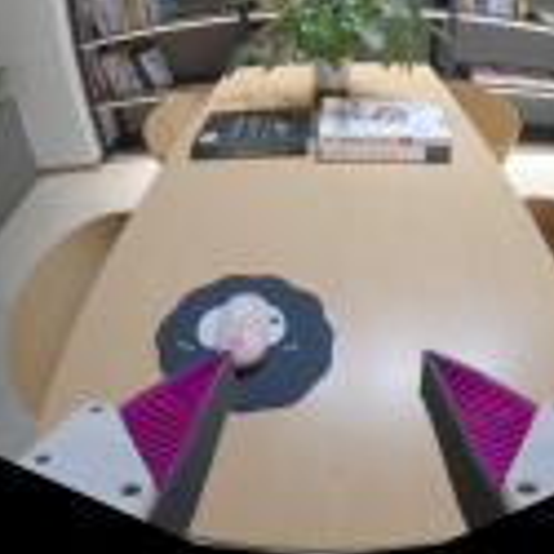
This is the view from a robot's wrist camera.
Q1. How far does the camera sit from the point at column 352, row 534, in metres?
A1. 0.301 m

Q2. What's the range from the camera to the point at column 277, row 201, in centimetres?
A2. 65.4 cm

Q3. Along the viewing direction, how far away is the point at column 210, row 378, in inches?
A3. 5.7 in

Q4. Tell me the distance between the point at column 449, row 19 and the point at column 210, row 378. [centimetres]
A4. 214.6 cm

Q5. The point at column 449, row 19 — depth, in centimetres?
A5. 154.0 cm

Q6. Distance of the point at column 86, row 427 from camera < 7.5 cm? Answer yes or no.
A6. no

